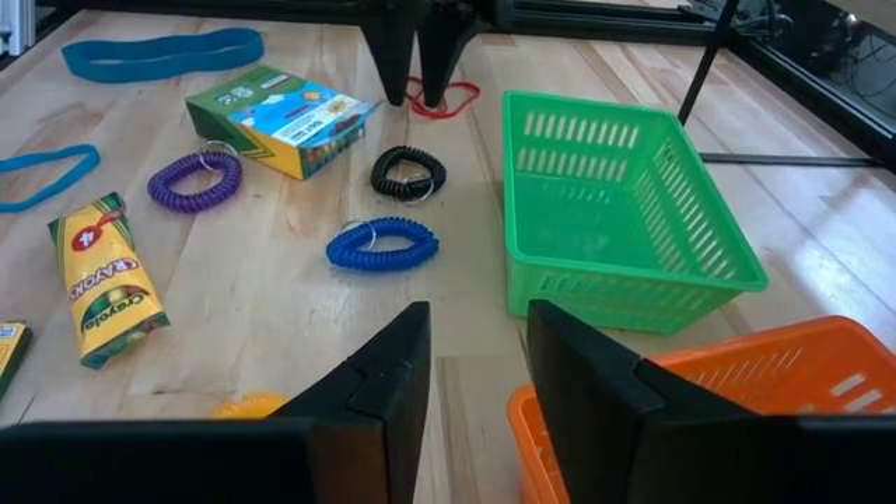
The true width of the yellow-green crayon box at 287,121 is 10.5 centimetres.
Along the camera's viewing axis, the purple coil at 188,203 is 26.4 centimetres out.
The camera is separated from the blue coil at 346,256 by 24.2 centimetres.
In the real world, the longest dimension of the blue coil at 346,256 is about 6.0 centimetres.
